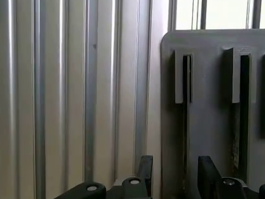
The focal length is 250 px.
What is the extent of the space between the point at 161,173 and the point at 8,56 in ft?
0.490

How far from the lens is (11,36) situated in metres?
0.201

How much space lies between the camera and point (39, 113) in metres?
0.205

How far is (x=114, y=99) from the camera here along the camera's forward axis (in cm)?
19.6

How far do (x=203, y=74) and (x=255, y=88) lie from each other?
3.7 cm

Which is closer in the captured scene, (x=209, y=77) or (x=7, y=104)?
(x=209, y=77)

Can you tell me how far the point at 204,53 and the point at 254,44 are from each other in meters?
0.036

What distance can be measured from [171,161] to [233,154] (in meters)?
0.046

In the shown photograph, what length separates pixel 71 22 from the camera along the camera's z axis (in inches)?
7.66

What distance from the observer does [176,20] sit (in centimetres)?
18.3

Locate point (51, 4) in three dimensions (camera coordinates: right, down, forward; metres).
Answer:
(-0.061, -0.072, 0.195)

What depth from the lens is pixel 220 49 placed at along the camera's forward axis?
0.172 meters

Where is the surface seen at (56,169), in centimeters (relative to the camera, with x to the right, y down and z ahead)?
(-6.0, 5.6, 20.7)

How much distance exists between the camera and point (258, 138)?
175mm

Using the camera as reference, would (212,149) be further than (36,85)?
No

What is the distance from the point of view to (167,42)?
17.9 centimetres

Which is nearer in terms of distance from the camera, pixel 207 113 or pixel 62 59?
pixel 207 113
